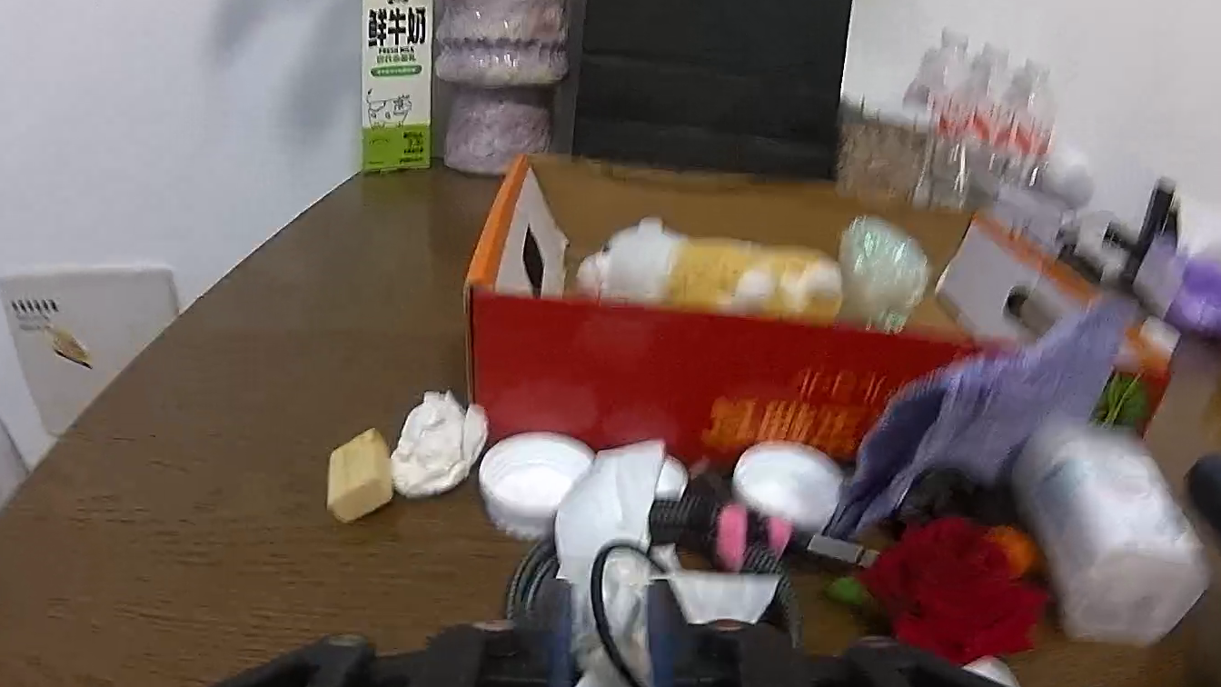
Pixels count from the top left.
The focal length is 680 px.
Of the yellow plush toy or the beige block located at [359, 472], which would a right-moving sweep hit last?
the yellow plush toy
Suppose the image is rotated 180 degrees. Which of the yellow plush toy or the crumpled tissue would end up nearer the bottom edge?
the yellow plush toy
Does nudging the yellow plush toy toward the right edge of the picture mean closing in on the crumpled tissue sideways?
no
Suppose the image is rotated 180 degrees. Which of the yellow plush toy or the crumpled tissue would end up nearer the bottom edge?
the yellow plush toy
